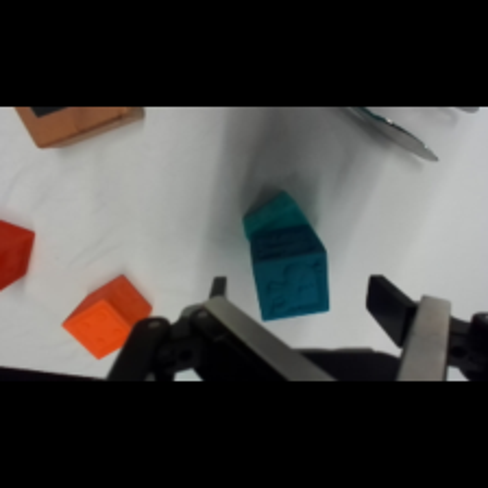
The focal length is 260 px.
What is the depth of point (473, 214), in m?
0.296
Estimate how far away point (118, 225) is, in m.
0.281
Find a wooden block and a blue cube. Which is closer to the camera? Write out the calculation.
Wooden block: at (79, 123), depth ≈ 21.5 cm
Blue cube: at (286, 266), depth ≈ 19.2 cm
Comparison: 19.2 < 21.5
Closer: blue cube
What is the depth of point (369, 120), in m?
0.249
